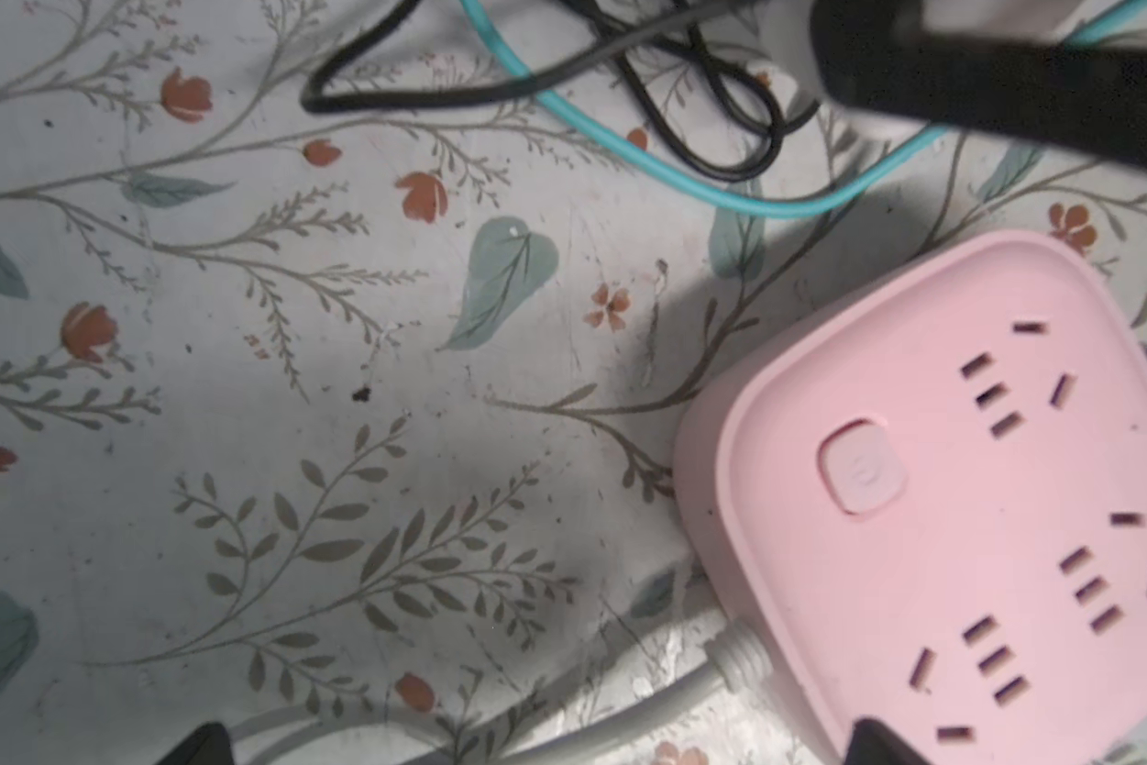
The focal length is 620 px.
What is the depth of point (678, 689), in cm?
12.8
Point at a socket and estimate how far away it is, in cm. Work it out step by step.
Location: (954, 526)
Endpoints: (837, 308), (1093, 759)
Size in the image = √((1093 − 837)² + (759 − 308)²) = 519 px
True size ≈ 9.8 cm
Depth = focal length × true size ÷ size in the image = 620 × 9.8 ÷ 519 = 11.7 cm
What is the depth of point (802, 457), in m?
0.120
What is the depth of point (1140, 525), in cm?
12.7
